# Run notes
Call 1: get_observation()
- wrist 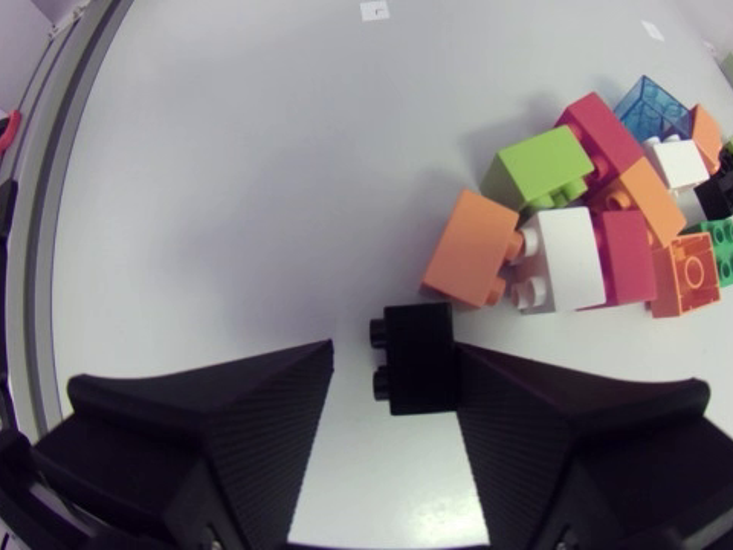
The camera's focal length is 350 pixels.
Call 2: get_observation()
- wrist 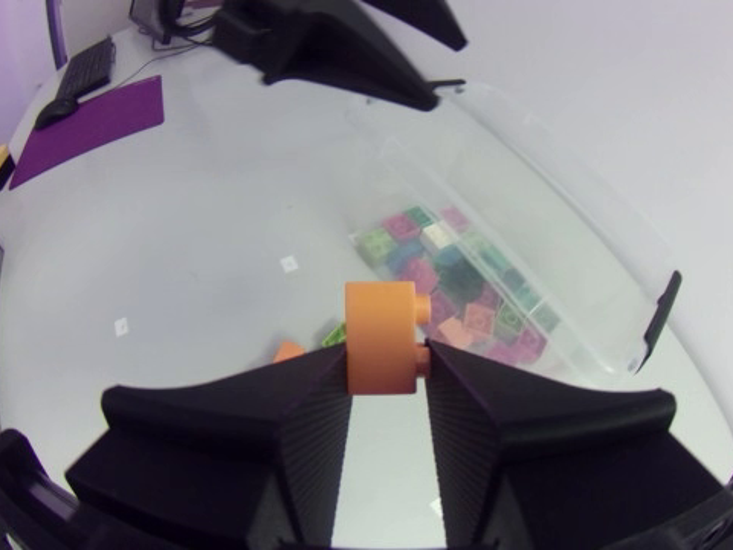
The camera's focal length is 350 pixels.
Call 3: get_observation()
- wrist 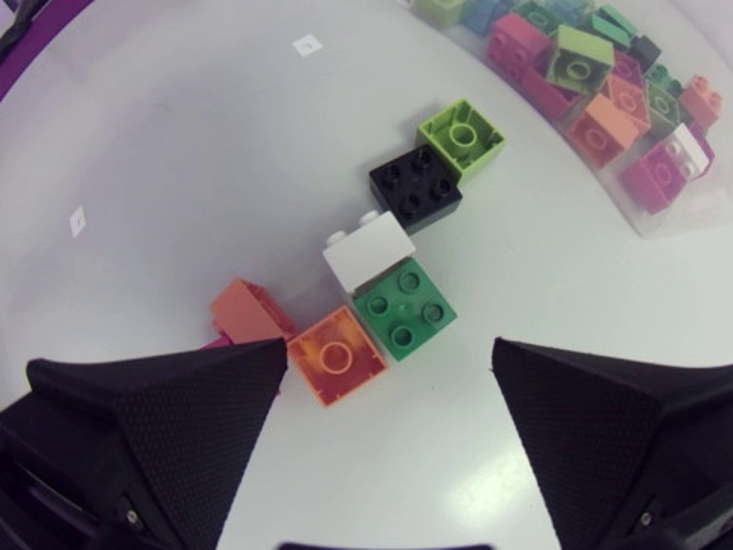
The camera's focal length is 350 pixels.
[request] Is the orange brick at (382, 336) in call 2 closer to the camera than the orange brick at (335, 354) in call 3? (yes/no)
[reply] Yes
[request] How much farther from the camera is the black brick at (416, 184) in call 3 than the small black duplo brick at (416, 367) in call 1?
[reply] 0.060 meters
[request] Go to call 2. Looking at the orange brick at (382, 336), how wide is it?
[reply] 0.020 meters
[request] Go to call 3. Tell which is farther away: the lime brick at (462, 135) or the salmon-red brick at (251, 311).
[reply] The lime brick
